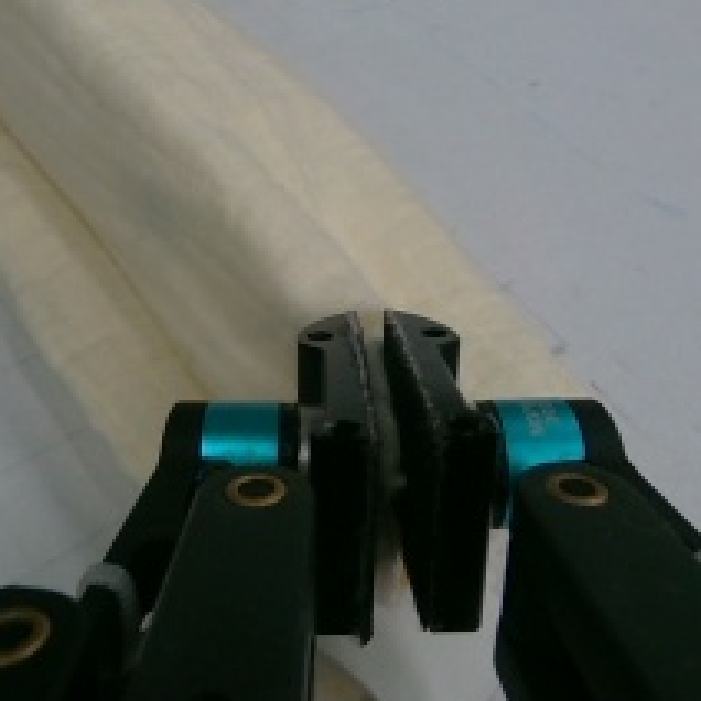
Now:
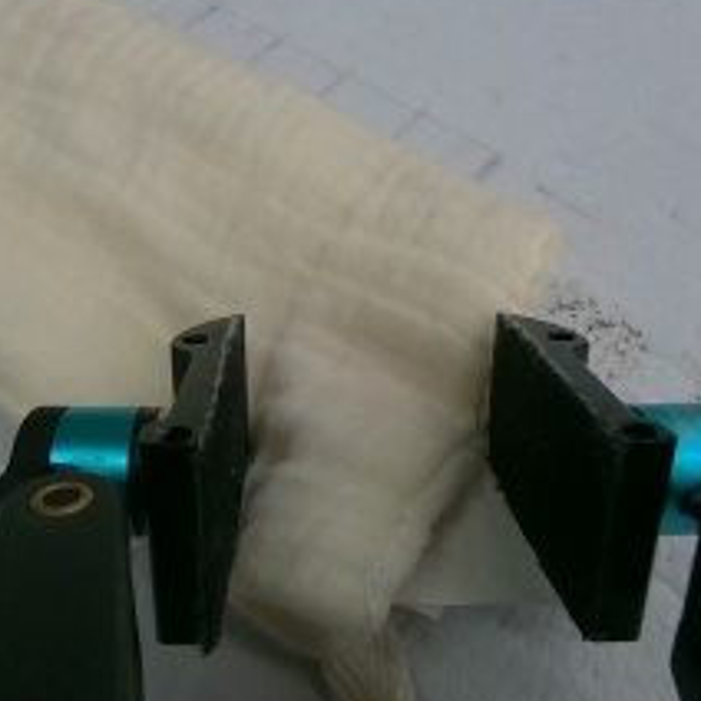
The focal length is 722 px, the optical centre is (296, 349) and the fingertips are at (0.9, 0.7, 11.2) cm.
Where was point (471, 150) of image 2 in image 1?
[543, 332]
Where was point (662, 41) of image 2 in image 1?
out of view
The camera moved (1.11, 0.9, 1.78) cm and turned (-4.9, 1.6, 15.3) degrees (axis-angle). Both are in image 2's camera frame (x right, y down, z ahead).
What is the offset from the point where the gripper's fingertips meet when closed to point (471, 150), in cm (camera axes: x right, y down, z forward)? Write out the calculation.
Match in image 1: (543, 332)
Lens distortion: small
Corrected for the turn = (543, 332) rotated by (4.9, -1.6, -15.3) degrees = (502, 209)
Shift in y = 209 - 150 = 59 px
Pixels from centre = 209 - 349 = -140 px
Depth = (focal length × move down - pixels from centre × move ahead) / shift = (722 × 0.9 - (-140) × 1.78) / 59 = (649.8 - (-249.2)) / 59 = 899 / 59 = 15.2 cm
Right of the camera = (x - centre x) × depth / focal length = (471 - 296) × 15.2 / 722 = 3.7 cm
Down from the camera = (y - centre y) × depth / focal length = (150 - 349) × 15.2 / 722 = -4.2 cm
From the fingertips = (right, down, depth) - fingertips = (3.7, -4.2, 15.2) - (0.9, 0.7, 11.2) = (2.8, -4.9, 4.0) cm
Between the fingers? no
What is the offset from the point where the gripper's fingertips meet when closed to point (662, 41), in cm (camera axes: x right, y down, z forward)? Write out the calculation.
Match in image 1: out of view, so can't triangulate
Depth ≈ 16.9 cm
Right of the camera ≈ 8.7 cm
Down from the camera ≈ -7.3 cm
From the fingertips = (right, down, depth) - fingertips = (8.7, -7.3, 16.9) - (0.9, 0.7, 11.2) = (7.8, -8.0, 5.7) cm
Between the fingers? no
